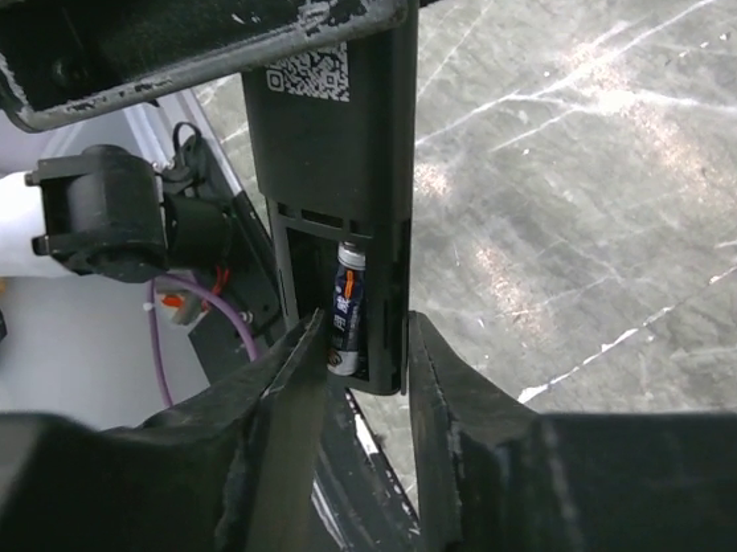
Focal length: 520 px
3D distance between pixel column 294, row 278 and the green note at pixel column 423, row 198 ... Not found
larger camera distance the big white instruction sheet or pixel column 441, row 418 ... Not visible
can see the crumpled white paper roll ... False
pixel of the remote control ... column 336, row 140
